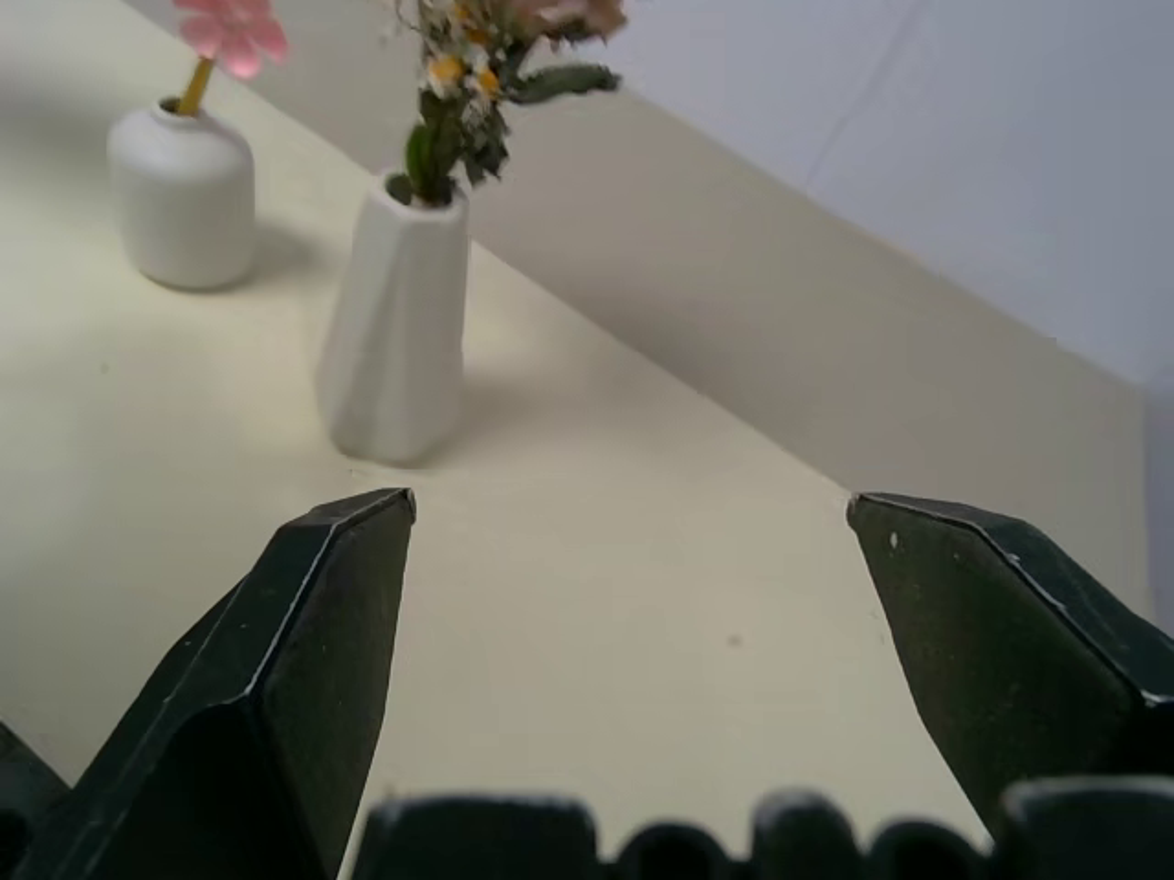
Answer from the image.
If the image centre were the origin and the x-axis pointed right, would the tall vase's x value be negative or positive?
negative
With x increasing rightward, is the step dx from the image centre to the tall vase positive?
no
